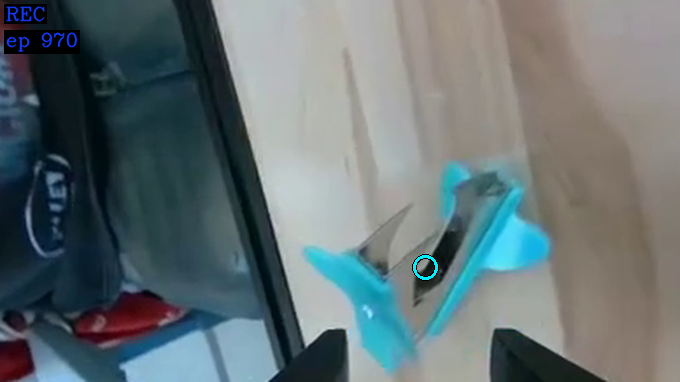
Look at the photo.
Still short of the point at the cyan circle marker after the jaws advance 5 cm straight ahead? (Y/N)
N
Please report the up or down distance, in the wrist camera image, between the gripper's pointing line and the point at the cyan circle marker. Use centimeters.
up 0.7 cm
